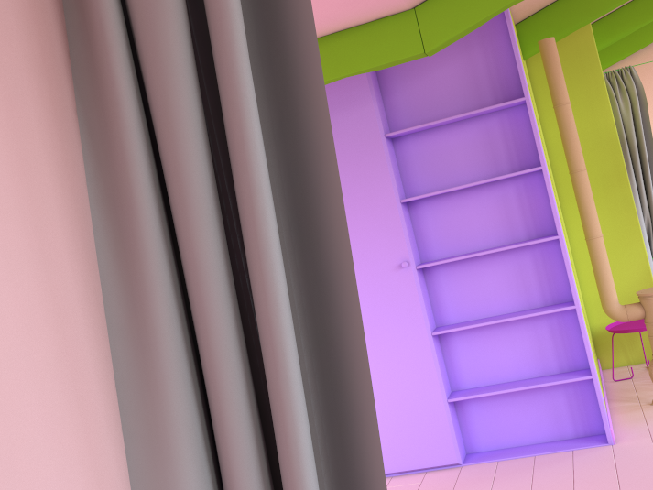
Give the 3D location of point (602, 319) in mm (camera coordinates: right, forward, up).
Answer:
(2503, 7395, -672)

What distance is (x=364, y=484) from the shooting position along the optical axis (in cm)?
110

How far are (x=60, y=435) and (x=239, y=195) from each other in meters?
0.36

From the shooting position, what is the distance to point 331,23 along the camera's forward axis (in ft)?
15.1

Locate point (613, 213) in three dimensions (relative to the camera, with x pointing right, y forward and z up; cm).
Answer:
(258, 730, 28)

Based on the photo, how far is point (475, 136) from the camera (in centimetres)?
567

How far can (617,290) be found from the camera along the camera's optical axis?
24.1 feet

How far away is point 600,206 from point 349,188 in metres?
2.84

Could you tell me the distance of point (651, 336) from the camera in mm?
5914

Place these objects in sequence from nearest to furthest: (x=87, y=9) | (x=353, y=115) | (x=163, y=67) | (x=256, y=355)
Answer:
(x=163, y=67), (x=87, y=9), (x=256, y=355), (x=353, y=115)

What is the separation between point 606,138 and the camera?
23.8 feet

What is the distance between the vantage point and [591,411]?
5.59 metres

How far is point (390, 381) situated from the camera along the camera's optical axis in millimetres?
5709

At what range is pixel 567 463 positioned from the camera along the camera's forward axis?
520cm

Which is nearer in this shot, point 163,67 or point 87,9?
point 163,67

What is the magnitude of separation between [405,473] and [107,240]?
4.99m

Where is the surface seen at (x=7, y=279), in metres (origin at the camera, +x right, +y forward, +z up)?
(-0.36, 0.93, -0.04)

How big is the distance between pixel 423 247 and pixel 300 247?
4.74 m

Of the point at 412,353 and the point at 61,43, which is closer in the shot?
the point at 61,43

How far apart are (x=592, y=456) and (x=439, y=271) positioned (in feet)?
5.16

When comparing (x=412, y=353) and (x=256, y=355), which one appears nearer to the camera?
(x=256, y=355)

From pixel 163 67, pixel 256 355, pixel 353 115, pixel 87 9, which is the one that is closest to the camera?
pixel 163 67

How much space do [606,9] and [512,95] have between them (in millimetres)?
1404
